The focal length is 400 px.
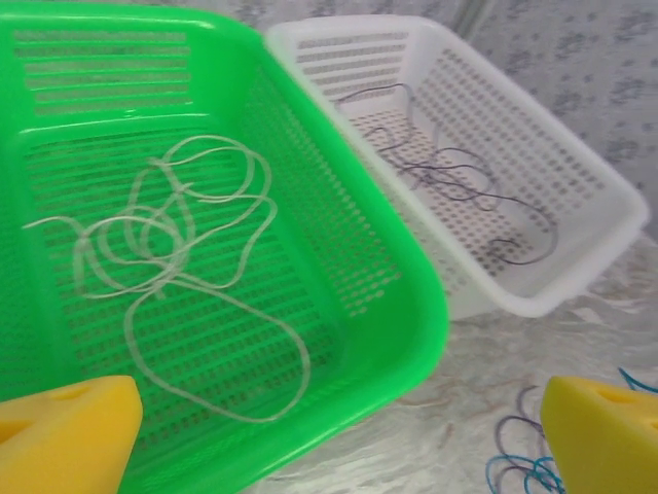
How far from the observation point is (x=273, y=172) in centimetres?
38.0

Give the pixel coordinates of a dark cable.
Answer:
(452, 170)

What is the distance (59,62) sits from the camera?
33.2 cm

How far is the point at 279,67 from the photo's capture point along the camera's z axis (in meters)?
0.354

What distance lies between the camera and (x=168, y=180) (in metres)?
0.362

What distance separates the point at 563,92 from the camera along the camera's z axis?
664 mm

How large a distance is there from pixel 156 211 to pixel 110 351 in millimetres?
123

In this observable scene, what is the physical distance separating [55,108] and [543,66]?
0.708 metres

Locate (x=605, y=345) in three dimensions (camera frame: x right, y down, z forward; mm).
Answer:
(283, 102, 417)

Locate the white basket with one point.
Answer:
[555, 267]

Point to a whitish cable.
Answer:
[154, 221]

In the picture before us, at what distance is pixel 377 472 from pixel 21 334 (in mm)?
244

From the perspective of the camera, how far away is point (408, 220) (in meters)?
0.300

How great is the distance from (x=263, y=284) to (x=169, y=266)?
0.074 meters

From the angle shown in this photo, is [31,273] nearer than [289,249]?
Yes

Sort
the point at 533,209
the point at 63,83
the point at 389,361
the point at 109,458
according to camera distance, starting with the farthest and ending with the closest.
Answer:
the point at 533,209, the point at 63,83, the point at 389,361, the point at 109,458

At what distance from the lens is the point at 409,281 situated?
0.894ft

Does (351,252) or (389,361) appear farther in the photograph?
(351,252)

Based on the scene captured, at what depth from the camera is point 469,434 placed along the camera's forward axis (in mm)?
317

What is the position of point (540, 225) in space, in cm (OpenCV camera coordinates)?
(23.9, -2.5, 46.5)
